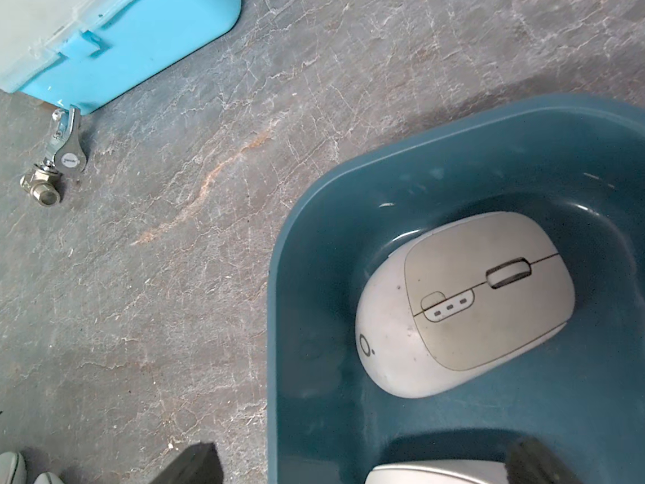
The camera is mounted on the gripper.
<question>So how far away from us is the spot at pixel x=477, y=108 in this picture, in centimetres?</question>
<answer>About 21cm.</answer>
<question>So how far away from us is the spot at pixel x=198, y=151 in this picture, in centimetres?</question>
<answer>About 34cm.</answer>
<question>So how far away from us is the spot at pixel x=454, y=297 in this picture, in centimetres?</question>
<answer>About 15cm.</answer>
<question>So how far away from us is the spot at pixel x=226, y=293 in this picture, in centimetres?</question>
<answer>About 29cm.</answer>
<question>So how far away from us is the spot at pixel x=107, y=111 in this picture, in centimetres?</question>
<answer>About 44cm.</answer>
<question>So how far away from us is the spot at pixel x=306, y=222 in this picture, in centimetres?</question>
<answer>About 18cm.</answer>
